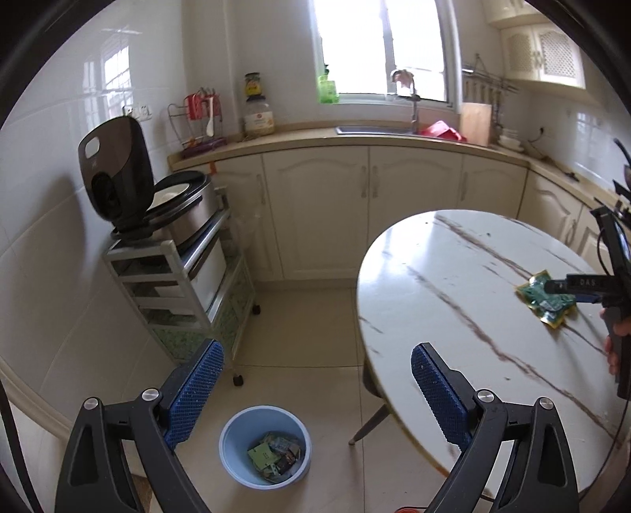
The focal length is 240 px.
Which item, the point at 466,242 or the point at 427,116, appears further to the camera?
the point at 427,116

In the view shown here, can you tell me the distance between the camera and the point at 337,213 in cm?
115.0

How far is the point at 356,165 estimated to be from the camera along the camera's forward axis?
3.293 feet

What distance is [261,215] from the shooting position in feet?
3.798

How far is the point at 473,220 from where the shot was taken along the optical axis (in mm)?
543

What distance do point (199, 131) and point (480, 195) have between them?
1.424m

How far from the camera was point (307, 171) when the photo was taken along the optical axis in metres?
1.027

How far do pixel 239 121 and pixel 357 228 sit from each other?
914 millimetres

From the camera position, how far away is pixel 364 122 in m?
1.331

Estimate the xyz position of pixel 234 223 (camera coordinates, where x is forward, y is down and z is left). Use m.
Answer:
(1.057, -0.226, 0.367)

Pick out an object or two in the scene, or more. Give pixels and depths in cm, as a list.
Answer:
- blue bin (265, 448): 70.1 cm

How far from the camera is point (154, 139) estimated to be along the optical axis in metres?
0.807

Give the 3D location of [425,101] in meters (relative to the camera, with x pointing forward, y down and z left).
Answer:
(1.269, -1.132, -0.698)

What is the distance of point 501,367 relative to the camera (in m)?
0.247

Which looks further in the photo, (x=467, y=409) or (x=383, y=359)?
(x=383, y=359)

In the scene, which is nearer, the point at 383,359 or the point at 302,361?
the point at 383,359

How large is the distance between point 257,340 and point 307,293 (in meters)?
0.390

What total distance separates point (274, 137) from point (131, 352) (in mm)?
1141
